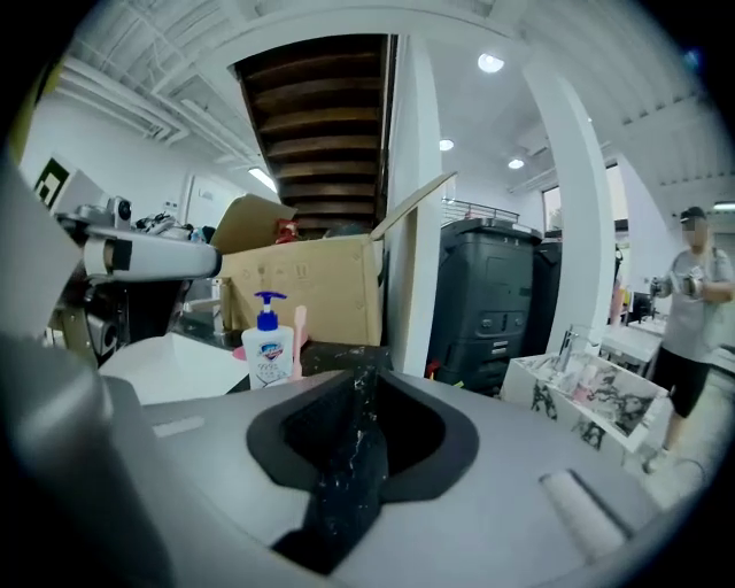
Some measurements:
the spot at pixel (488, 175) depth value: 470.4 centimeters.
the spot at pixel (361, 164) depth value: 162.3 centimeters.
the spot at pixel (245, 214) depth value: 48.6 centimeters.
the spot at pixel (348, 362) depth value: 37.9 centimeters.
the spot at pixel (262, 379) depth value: 21.6 centimeters.
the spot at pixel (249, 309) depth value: 45.4 centimeters.
